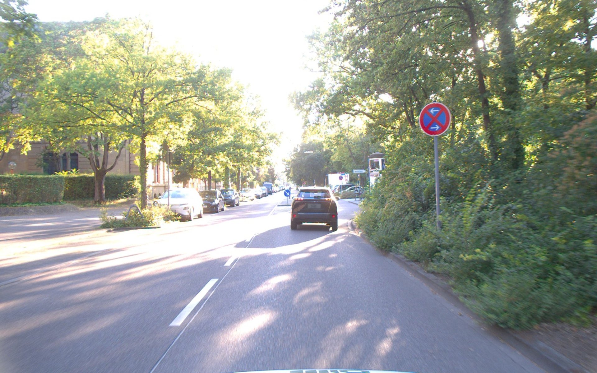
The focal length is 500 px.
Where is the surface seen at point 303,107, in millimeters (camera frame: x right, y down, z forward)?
(-9, -4339, 29851)

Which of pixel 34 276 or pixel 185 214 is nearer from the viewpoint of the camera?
pixel 34 276

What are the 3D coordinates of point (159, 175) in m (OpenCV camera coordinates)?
(-18.80, -0.94, 65.37)

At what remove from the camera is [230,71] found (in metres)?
21.7

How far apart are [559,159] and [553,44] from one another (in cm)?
168

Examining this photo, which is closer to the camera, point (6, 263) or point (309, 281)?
point (309, 281)

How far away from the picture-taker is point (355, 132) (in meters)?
76.7

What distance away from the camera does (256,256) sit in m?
11.1

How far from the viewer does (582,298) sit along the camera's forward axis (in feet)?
17.5

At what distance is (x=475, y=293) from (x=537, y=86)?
6.41 m

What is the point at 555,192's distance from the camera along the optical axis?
6768 mm

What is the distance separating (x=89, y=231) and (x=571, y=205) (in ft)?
51.8

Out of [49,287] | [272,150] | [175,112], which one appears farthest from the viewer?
[272,150]

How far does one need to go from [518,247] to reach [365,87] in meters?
14.7

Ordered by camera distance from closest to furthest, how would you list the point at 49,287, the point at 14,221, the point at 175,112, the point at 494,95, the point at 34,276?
the point at 49,287, the point at 34,276, the point at 494,95, the point at 175,112, the point at 14,221

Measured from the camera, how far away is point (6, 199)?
28.9 metres

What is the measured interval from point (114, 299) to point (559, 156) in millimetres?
6204

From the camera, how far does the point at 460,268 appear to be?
23.3ft

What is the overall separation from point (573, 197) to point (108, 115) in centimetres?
2165

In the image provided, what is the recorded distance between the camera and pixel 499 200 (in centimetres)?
898

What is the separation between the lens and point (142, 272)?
918cm

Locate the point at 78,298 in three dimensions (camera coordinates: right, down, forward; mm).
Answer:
(-3187, 1559, 7106)

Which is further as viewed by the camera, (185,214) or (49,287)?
(185,214)
